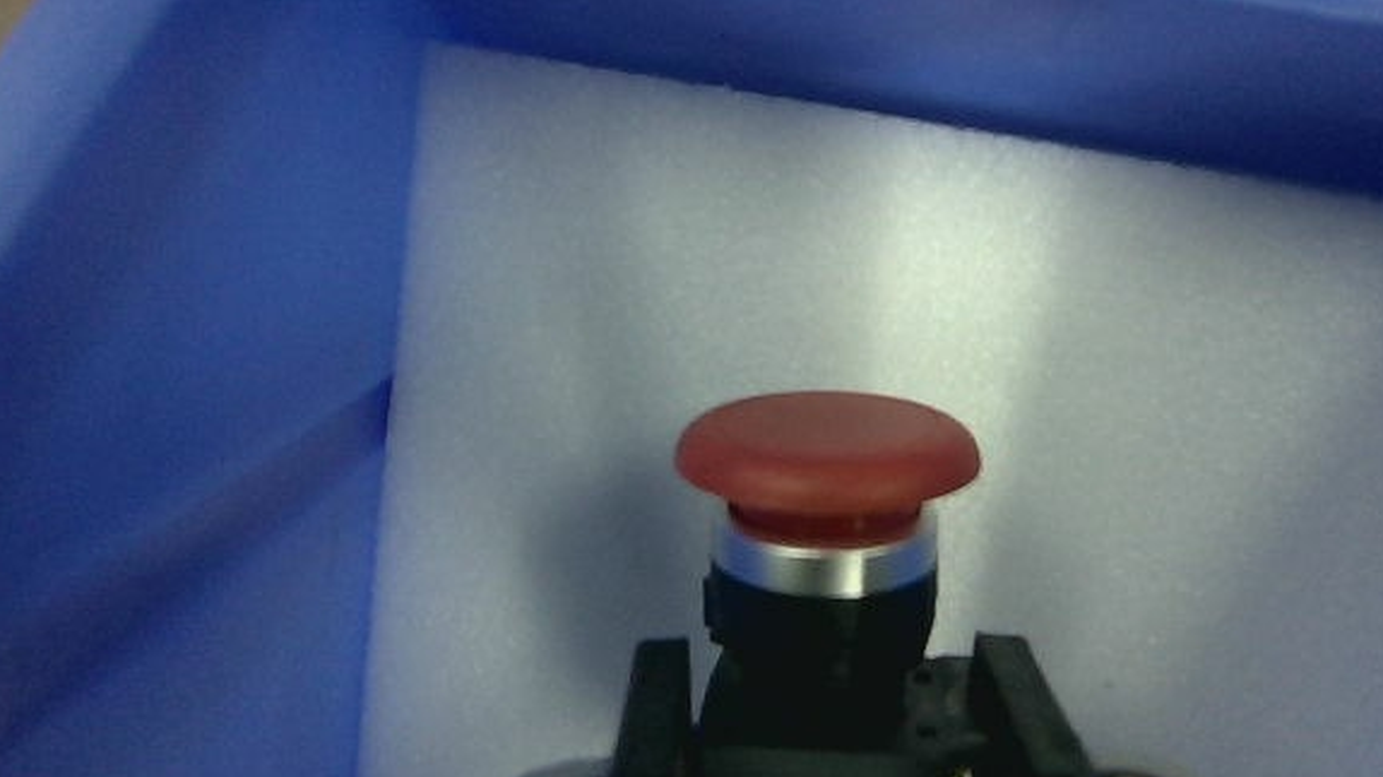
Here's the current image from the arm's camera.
What's the camera's distance to the red button at x=809, y=465?
approximately 0.137m

What would the red button at x=809, y=465 measure tip to tip?
approximately 0.039m

